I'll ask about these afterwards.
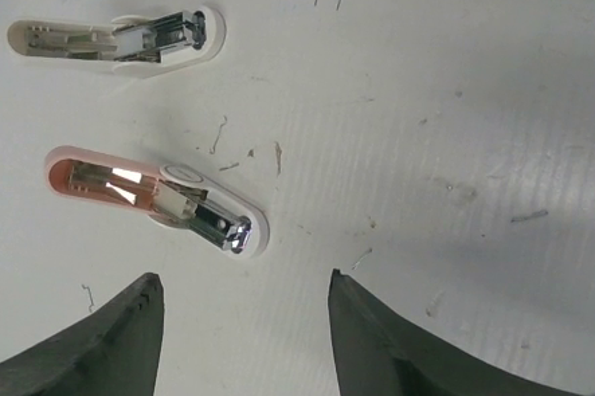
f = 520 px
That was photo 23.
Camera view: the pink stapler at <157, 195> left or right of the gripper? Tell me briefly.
That's left.
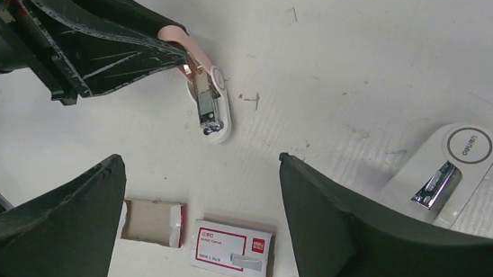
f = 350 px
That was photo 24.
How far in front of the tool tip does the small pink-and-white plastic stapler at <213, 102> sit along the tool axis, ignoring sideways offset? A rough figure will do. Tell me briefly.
12 cm more.
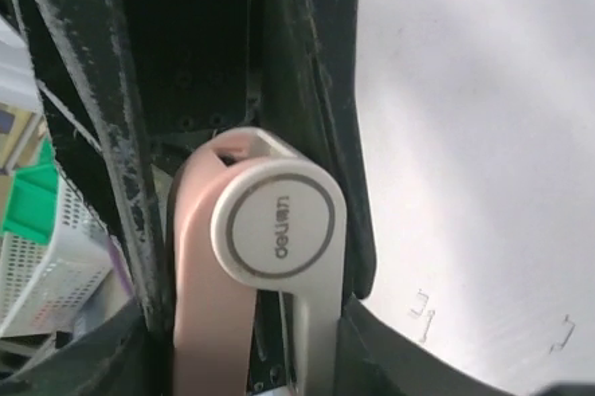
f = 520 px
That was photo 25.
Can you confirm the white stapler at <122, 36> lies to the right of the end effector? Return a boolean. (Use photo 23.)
false
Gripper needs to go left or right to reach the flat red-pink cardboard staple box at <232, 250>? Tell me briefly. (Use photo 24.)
Hmm, right.
